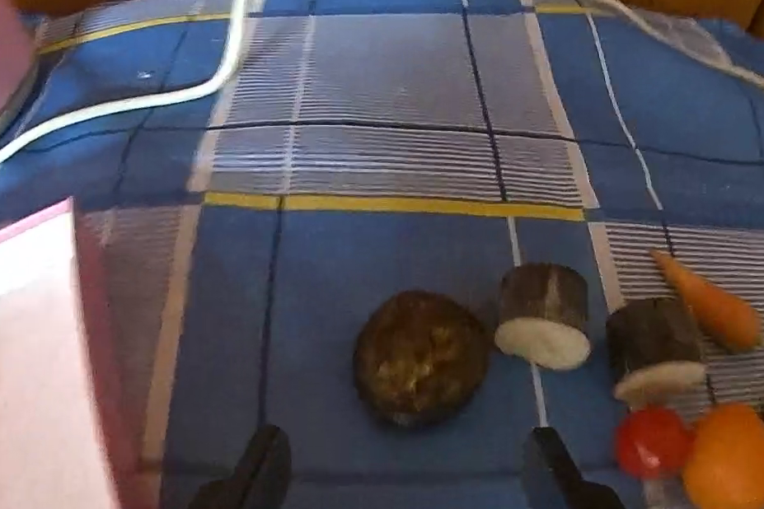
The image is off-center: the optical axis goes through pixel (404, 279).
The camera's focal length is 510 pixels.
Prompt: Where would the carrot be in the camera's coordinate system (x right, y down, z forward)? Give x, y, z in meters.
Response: 0.126, 0.000, 0.181

